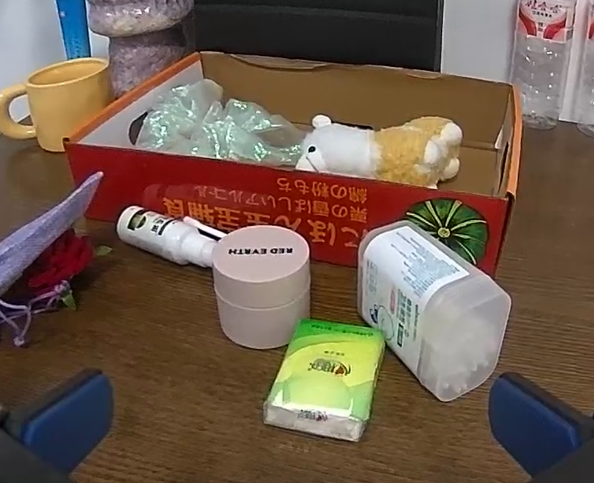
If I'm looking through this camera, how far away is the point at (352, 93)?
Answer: About 57 centimeters from the camera.
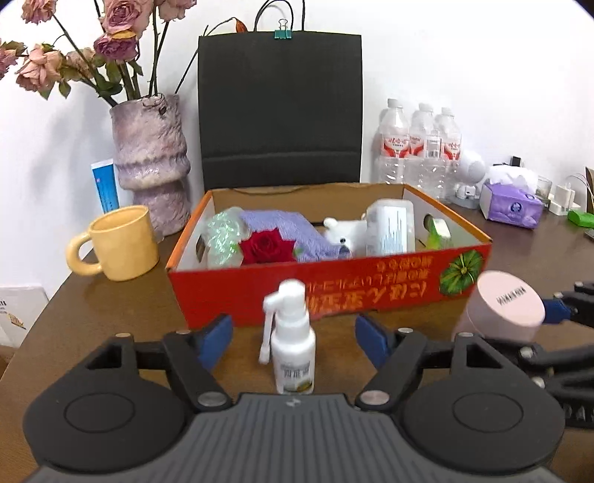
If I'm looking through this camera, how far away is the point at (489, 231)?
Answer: About 45 centimeters from the camera.
